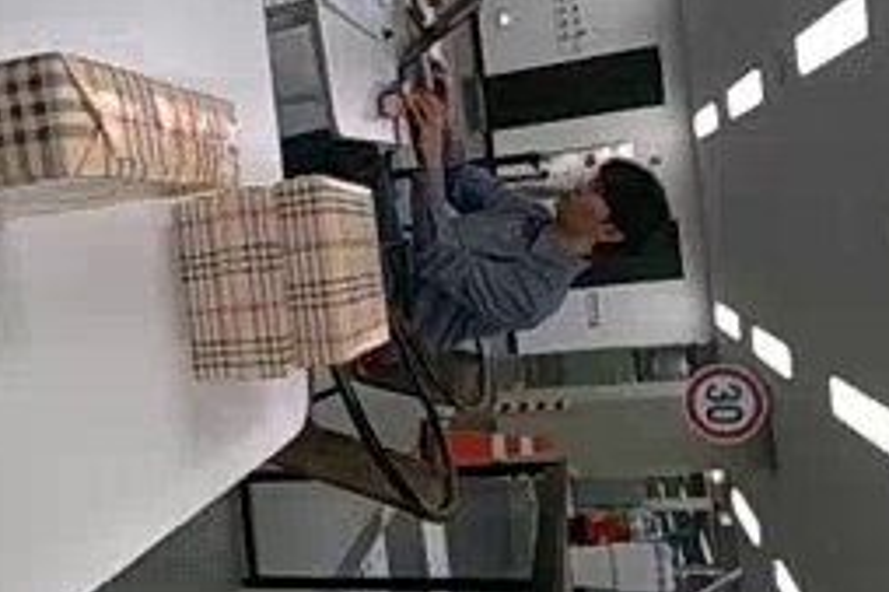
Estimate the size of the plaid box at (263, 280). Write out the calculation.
Physical size ≈ 11.8 cm
Edges: (187, 291), (378, 265)
Apparent size = sqrt((378 - 187)^2 + (291 - 265)^2) = 193 px
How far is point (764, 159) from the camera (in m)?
6.546
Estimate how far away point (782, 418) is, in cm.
690.7
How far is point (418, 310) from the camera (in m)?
1.914
